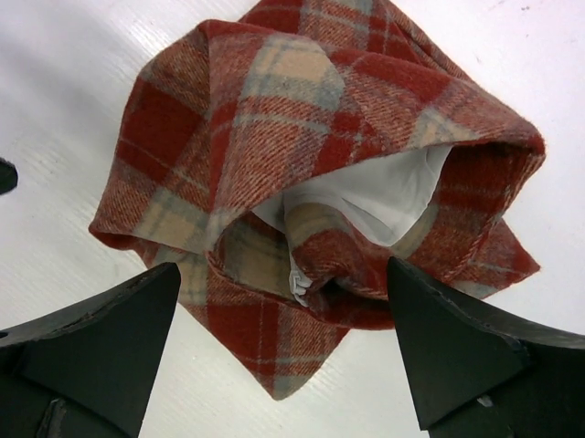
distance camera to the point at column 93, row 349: 9 centimetres
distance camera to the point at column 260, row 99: 14 centimetres
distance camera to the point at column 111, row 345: 9 centimetres
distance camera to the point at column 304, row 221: 17 centimetres
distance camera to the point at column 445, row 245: 19 centimetres
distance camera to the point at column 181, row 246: 22 centimetres
